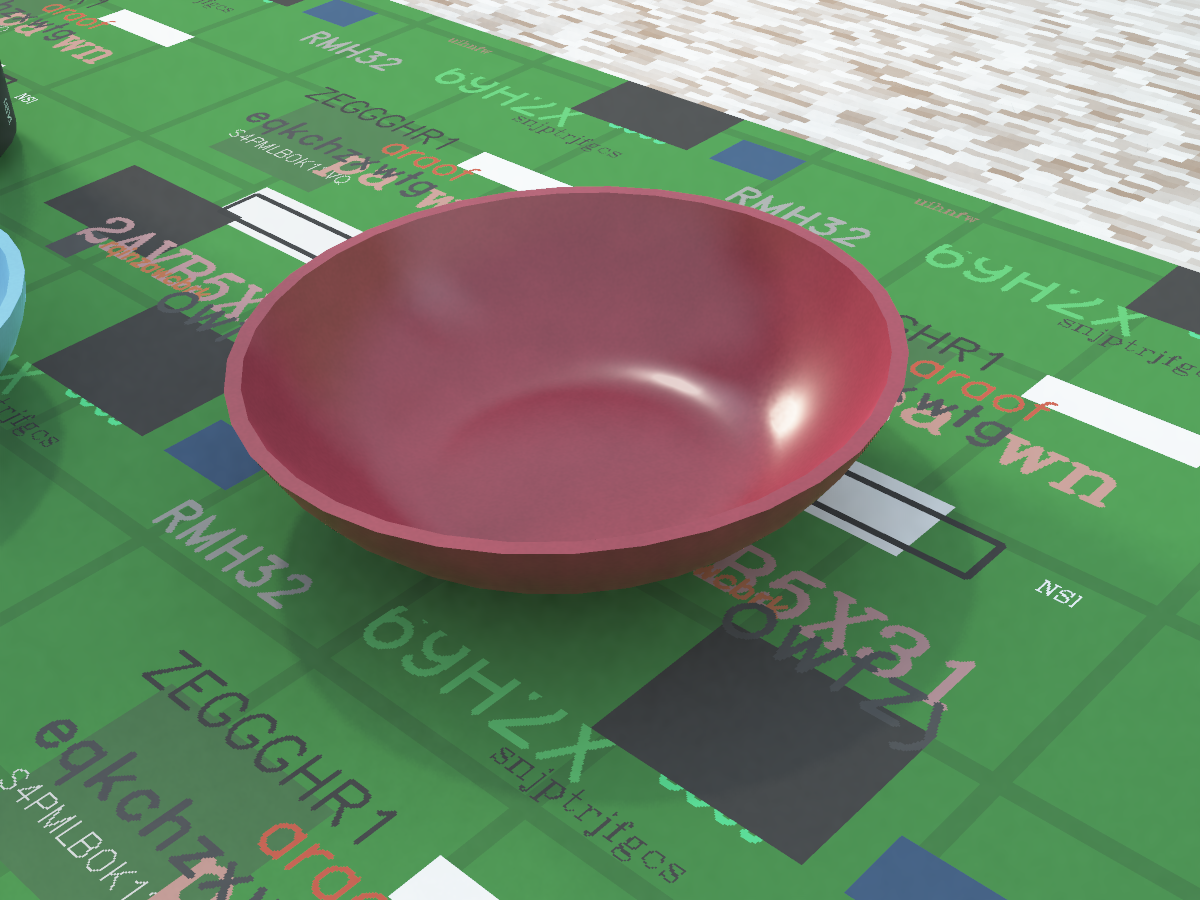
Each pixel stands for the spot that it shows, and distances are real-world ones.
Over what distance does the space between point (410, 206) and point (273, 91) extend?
89 millimetres

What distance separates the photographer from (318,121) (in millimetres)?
470

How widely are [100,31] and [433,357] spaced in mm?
251

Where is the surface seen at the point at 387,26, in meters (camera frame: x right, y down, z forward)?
(-0.067, -0.133, 0.526)

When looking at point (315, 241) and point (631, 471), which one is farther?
point (315, 241)

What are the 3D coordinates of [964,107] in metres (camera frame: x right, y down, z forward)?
(0.454, -0.426, 2.089)

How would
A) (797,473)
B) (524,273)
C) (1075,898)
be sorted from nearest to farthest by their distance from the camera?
(1075,898) → (797,473) → (524,273)

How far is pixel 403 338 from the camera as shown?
1.133ft

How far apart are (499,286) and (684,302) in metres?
0.039

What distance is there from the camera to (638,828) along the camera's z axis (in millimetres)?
255

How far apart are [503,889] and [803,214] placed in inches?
8.51

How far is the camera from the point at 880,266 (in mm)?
390

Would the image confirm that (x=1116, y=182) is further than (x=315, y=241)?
Yes

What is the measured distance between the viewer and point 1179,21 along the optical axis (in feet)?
7.490

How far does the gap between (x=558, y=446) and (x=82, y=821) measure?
116 millimetres

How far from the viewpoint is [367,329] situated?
341 mm

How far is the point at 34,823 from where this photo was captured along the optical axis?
0.261 metres

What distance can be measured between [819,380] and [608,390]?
0.152ft

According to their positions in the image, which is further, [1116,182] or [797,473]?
[1116,182]

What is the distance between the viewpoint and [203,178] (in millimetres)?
443

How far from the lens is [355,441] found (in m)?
0.324

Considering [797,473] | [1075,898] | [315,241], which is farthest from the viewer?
[315,241]

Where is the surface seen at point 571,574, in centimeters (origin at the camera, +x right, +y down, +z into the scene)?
(-0.4, 2.0, 26.4)
